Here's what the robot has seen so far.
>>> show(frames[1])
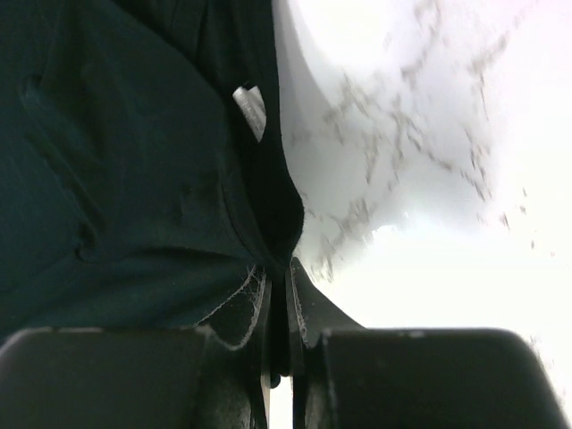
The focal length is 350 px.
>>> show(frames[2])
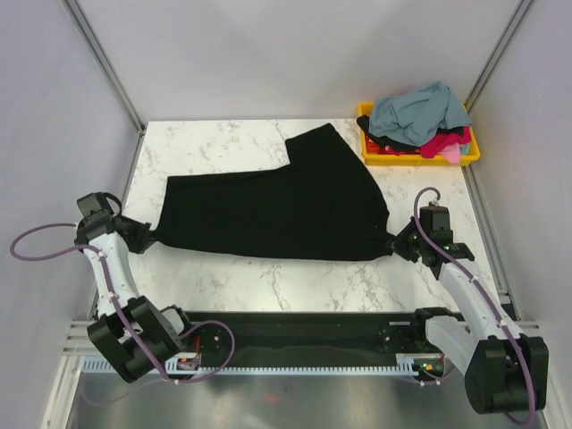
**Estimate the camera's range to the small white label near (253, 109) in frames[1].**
19.2 cm

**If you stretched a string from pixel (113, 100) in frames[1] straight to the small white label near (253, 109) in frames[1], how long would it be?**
10.1 cm

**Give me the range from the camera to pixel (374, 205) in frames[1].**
18.3 cm

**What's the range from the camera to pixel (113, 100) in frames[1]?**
22.5 cm

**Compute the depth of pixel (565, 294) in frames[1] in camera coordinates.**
15.3 cm

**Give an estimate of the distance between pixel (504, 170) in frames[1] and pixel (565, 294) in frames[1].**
6.2 cm

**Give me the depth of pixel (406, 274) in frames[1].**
18.8 cm

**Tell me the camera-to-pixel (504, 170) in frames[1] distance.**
14.8 cm

